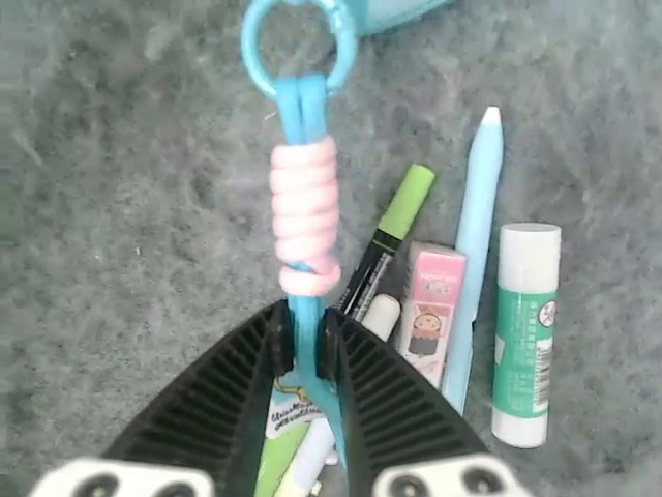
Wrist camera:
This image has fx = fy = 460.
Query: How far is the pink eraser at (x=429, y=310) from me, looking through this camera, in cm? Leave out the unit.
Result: 16.0
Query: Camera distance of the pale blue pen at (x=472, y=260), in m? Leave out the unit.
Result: 0.164
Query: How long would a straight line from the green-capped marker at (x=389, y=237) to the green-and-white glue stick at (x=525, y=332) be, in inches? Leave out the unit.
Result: 2.3
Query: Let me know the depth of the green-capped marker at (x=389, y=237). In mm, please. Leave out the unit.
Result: 161
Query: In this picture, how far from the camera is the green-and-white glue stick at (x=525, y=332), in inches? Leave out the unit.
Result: 6.5
